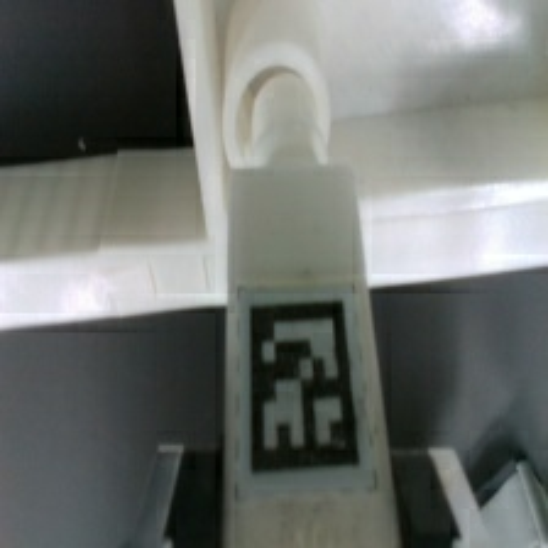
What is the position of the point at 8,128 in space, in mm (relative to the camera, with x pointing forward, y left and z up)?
(145, 101, 30)

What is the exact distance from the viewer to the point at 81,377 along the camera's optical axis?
214mm

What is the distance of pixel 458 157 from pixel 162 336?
147mm

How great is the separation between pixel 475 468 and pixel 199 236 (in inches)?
9.85

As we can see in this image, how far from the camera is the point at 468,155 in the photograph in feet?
0.46

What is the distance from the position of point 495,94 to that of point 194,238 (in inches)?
4.64

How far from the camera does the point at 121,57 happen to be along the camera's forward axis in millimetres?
136

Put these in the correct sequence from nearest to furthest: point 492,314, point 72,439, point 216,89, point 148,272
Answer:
point 216,89 → point 148,272 → point 492,314 → point 72,439

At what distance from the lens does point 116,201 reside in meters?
0.14

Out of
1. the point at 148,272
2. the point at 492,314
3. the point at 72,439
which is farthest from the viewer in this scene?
the point at 72,439

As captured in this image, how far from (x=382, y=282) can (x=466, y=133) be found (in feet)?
0.14

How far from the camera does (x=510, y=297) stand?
207 mm

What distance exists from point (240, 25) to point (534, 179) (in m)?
0.10

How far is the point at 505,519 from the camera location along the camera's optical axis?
282 millimetres

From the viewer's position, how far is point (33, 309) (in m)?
0.14

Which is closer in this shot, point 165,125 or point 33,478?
point 165,125

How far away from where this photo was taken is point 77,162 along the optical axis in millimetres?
152

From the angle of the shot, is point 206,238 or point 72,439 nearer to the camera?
point 206,238

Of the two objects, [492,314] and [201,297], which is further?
[492,314]

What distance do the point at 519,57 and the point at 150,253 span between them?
140 millimetres

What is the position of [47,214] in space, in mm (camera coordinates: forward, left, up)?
(142, 85, 11)

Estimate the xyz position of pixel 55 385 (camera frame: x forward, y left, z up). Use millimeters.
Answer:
(216, 124, -36)

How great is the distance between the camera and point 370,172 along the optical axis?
0.14 meters
